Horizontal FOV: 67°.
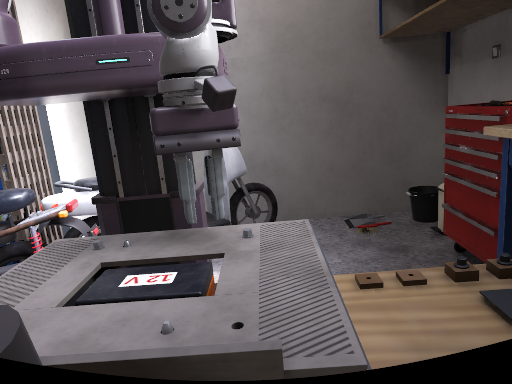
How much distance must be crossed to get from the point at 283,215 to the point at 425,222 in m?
1.228

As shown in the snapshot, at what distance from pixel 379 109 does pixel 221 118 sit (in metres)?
3.246

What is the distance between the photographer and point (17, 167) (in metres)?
2.304

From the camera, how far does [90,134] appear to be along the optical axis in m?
0.857

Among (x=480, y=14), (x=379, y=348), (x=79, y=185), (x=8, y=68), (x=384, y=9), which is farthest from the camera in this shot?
(x=384, y=9)

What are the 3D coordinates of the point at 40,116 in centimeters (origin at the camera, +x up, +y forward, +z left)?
(51.3, 261.8, 146.5)

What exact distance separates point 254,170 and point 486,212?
6.410ft

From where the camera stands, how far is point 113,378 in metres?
0.017

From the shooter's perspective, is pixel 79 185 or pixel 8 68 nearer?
pixel 8 68

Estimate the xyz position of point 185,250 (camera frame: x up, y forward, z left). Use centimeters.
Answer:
(-6.5, 42.9, 7.8)

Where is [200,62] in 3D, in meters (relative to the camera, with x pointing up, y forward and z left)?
(0.135, 0.401, 0.058)

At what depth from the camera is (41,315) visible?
31.1 cm

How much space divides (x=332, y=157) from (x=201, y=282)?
3259mm

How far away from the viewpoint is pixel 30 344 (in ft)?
0.507

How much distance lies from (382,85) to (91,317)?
344.7cm

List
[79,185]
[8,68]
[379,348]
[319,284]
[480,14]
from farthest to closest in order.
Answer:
[480,14]
[79,185]
[8,68]
[379,348]
[319,284]

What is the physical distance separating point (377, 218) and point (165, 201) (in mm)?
2901

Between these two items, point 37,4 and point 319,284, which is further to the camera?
point 37,4

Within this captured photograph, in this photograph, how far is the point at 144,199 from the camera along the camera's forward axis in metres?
0.872

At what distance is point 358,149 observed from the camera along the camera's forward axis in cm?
347.8

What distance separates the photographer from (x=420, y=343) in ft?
1.239

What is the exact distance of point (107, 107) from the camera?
829mm
